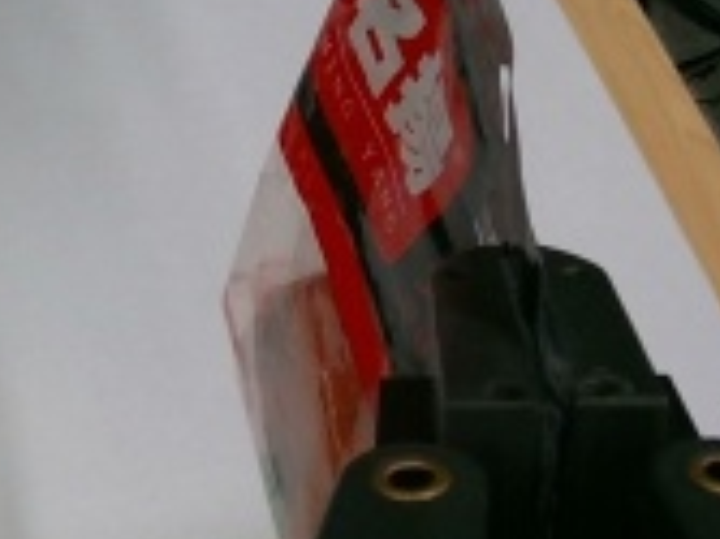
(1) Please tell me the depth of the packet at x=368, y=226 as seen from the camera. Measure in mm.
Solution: Close to 131 mm.
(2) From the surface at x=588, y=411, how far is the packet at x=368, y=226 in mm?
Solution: My estimate is 60 mm.
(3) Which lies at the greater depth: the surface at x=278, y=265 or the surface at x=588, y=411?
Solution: The surface at x=278, y=265 lies farther out.
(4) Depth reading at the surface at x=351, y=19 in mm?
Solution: 127 mm.
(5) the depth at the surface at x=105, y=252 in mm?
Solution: Roughly 370 mm.
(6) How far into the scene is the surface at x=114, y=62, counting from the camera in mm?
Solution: 414 mm.
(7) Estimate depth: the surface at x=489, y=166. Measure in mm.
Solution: 96 mm from the camera.
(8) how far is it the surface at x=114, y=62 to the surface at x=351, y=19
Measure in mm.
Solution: Best guess: 310 mm.
